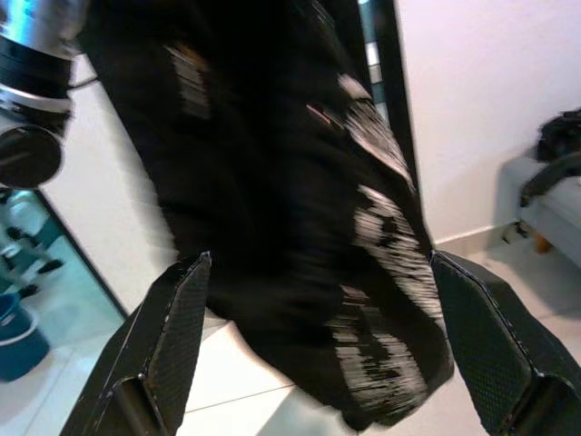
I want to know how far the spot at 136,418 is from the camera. About 7.0 centimeters.
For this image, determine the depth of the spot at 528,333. About 7.3 centimeters.
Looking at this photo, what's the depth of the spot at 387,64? About 97.4 centimeters.
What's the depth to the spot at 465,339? About 9.2 centimeters.
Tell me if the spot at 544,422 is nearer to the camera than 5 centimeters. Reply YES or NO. NO.
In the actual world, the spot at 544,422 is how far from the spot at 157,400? About 7.4 centimeters.
